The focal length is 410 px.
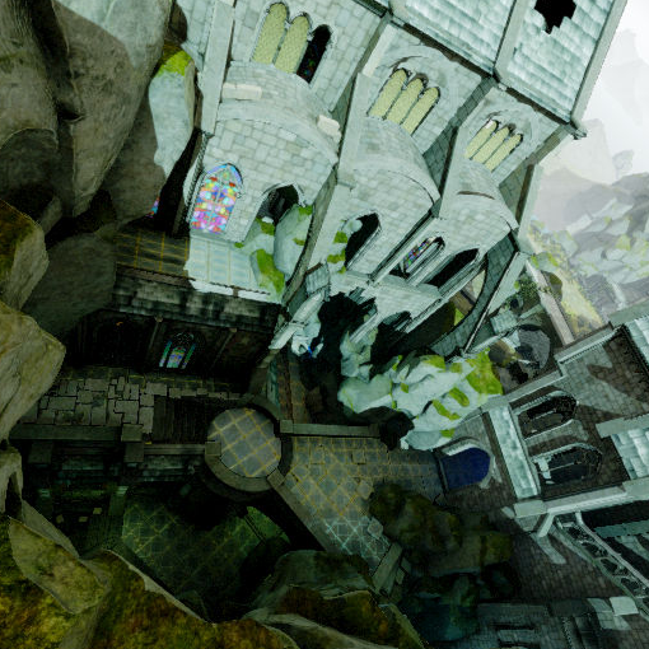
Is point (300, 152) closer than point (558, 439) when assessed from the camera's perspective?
Yes

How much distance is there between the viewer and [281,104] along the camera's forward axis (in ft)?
54.1

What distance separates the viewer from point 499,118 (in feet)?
69.1

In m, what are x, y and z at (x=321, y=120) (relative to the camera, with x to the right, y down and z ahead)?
(-0.13, -8.53, 17.18)

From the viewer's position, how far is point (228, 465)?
80.3 ft

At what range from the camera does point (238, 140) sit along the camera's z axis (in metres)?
16.6

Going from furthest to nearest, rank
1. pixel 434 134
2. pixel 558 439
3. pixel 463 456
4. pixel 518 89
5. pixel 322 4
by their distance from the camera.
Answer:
pixel 463 456 → pixel 558 439 → pixel 434 134 → pixel 518 89 → pixel 322 4

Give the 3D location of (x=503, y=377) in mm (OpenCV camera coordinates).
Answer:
(13640, 4038, 30886)

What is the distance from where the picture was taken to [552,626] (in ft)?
74.8

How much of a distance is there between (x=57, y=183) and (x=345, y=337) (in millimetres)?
23852

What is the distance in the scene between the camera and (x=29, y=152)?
920cm

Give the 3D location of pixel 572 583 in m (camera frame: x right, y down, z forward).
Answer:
(14.36, 15.02, 23.23)

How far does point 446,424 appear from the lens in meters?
27.5

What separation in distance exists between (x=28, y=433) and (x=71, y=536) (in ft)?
39.4

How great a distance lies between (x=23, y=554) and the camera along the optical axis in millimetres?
6253

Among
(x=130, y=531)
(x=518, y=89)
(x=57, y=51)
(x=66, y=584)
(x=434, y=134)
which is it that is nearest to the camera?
(x=66, y=584)

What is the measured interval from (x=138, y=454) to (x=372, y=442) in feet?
53.2

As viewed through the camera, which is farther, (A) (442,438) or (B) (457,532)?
(A) (442,438)

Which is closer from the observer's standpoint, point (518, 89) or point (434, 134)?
point (518, 89)

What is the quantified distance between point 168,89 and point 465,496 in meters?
29.7

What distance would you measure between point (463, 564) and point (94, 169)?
91.1 ft

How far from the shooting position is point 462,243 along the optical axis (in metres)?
23.8

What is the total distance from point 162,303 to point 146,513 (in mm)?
17100
